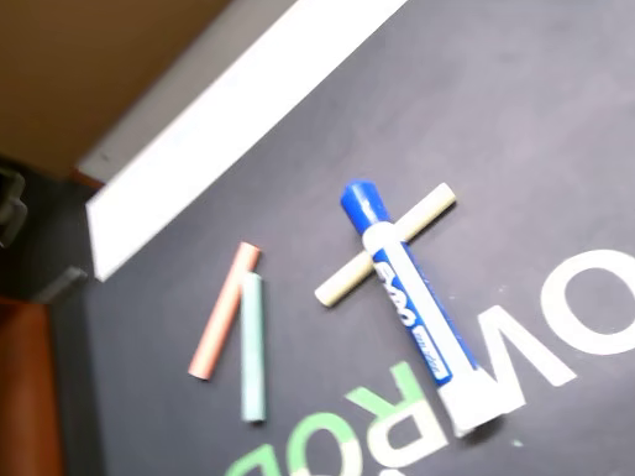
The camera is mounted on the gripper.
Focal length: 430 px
* **width of the blue cap seen at column 362, row 203 in scene (cm):** 1.7
* **d(the blue marker seen at column 472, row 398, the blue cap seen at column 362, row 203) (cm):** 9.5
* **greater camera distance (the blue marker seen at column 472, row 398, the blue cap seen at column 362, row 203):** blue cap
